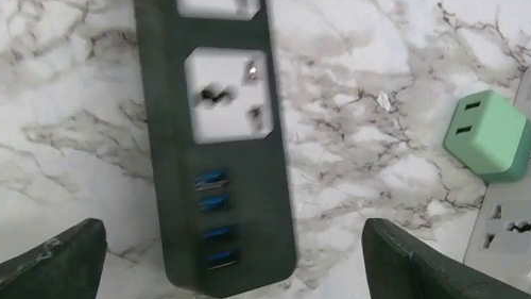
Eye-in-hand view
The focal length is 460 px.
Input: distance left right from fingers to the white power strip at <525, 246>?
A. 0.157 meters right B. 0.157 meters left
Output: A
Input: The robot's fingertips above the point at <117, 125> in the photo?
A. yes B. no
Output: B
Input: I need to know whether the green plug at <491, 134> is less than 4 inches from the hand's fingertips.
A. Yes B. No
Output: B
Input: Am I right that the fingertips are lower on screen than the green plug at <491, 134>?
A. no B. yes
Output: B
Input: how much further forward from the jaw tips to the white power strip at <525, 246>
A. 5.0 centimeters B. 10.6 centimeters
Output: A
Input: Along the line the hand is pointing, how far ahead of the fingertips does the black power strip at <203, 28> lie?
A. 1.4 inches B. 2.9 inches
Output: B
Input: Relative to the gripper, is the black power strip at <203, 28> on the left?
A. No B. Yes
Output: B
